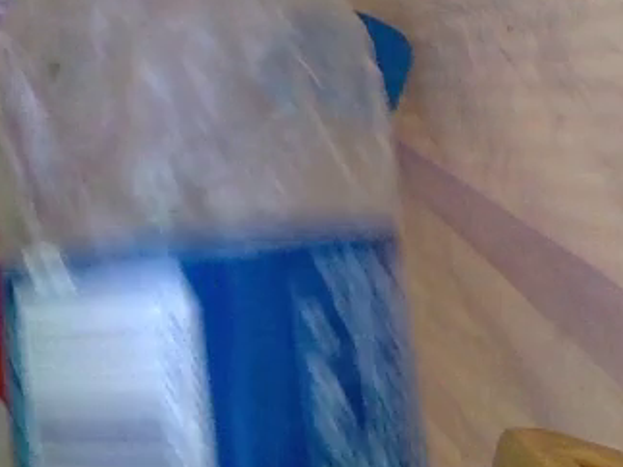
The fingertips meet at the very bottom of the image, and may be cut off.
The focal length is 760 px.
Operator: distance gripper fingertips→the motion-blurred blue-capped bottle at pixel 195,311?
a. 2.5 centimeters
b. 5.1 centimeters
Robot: a. 2.5 centimeters
